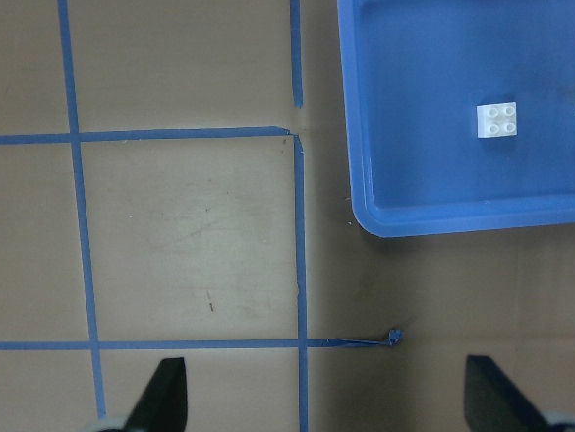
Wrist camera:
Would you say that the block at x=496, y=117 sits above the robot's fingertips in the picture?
yes
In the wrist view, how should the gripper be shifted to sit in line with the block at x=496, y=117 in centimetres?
right by 18.7, up by 10.3
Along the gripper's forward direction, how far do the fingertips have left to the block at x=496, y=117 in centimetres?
30.5
